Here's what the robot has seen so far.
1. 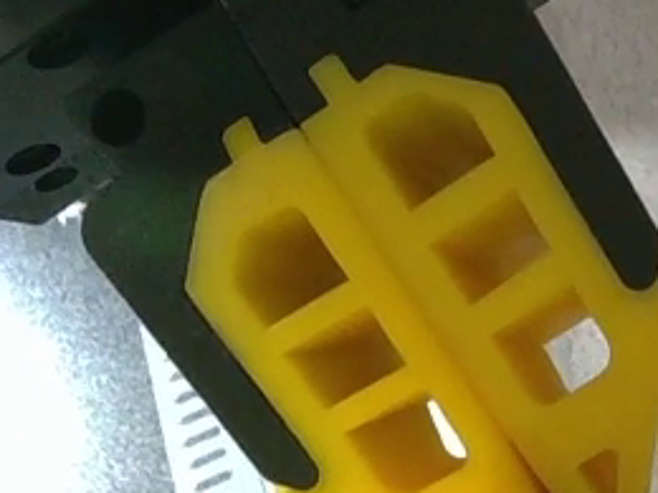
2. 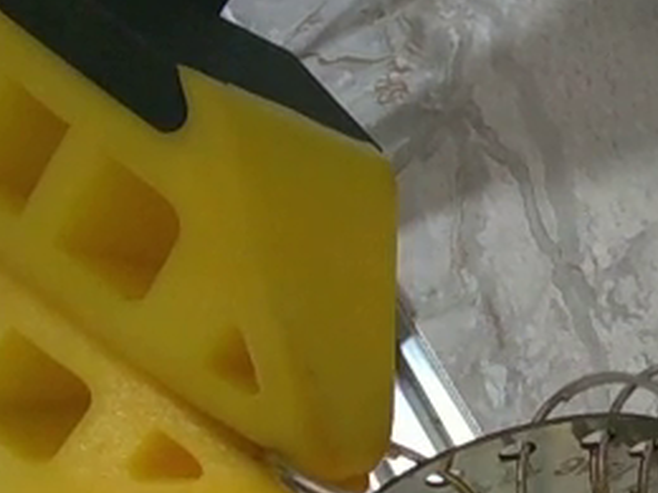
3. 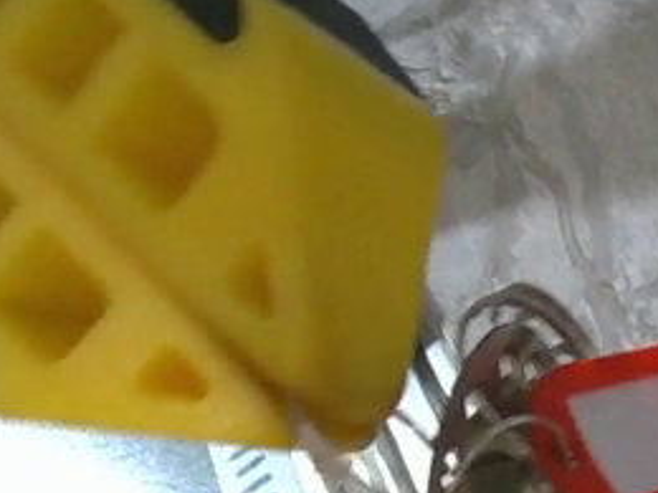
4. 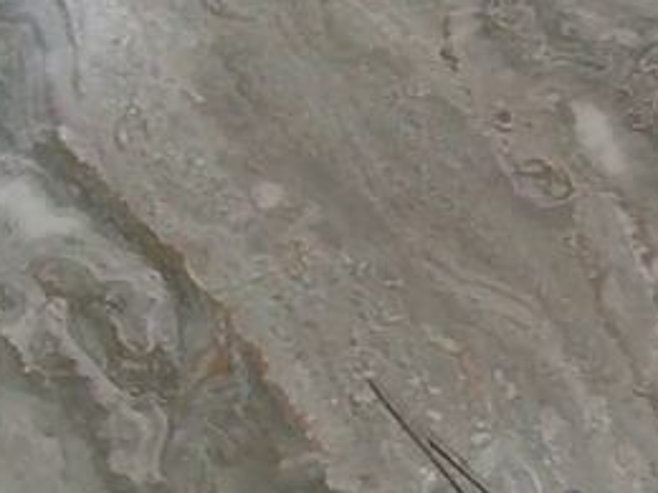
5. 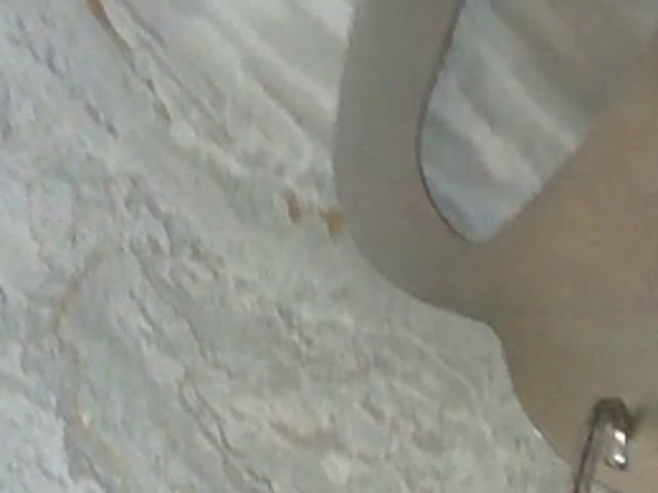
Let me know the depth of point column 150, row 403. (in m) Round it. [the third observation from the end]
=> 0.09
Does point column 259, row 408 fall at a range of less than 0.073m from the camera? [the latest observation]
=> no
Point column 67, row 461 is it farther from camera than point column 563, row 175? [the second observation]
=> no
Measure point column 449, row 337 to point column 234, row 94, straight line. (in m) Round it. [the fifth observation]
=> 0.05
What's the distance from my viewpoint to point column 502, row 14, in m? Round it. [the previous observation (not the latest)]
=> 0.36
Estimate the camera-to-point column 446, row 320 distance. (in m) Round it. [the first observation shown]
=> 0.11
